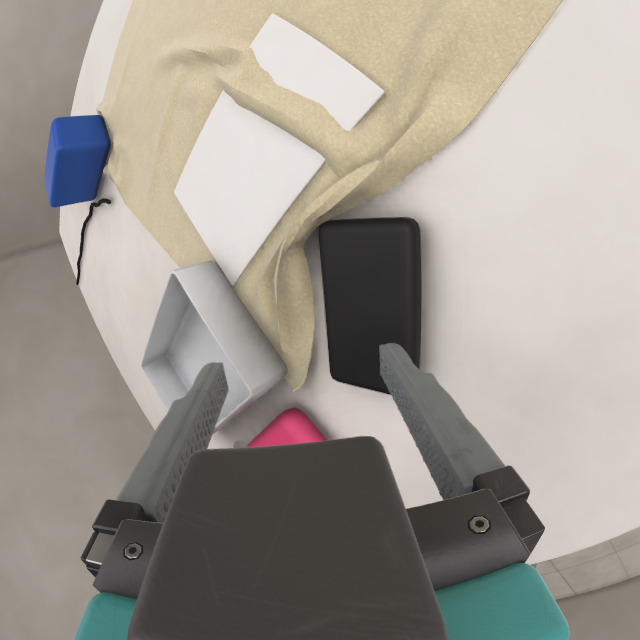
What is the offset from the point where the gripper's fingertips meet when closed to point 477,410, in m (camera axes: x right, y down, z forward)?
(0.120, 0.038, 0.039)

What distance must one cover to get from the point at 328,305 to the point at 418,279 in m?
0.065

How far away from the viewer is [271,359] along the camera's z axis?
0.292 meters

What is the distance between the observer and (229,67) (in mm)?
229

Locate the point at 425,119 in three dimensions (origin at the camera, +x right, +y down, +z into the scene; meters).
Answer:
(0.060, -0.114, 0.156)

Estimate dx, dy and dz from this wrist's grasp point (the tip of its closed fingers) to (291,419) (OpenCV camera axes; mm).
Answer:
(-17, 66, 124)

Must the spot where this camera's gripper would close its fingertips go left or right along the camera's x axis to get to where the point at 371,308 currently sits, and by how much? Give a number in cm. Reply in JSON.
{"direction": "right", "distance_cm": 4.2}

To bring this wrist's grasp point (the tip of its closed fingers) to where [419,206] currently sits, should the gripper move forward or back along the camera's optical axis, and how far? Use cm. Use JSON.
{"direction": "forward", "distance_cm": 2.2}

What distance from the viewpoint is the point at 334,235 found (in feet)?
0.667

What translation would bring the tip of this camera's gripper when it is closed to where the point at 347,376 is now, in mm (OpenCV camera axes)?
(29, 16, 67)

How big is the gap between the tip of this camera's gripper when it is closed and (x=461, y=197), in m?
0.134

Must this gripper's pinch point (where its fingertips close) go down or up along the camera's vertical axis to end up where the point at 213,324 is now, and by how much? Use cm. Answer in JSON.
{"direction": "up", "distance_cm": 2.1}

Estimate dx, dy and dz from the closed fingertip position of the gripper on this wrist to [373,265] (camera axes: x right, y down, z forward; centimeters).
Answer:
(4.1, -5.8, 2.8)

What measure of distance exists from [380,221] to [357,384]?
0.114 metres

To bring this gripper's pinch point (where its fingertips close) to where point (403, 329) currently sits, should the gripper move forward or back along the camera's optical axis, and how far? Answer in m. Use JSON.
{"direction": "forward", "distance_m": 0.030}

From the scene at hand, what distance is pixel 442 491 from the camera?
0.276 ft

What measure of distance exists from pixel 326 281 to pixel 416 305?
0.204 feet

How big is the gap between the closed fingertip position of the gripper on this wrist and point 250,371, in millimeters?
118

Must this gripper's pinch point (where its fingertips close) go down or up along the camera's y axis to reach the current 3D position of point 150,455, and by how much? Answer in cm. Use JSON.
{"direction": "down", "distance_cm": 1.9}

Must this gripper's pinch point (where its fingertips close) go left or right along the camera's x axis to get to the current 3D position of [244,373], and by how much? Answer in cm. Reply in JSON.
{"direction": "left", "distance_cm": 5.4}
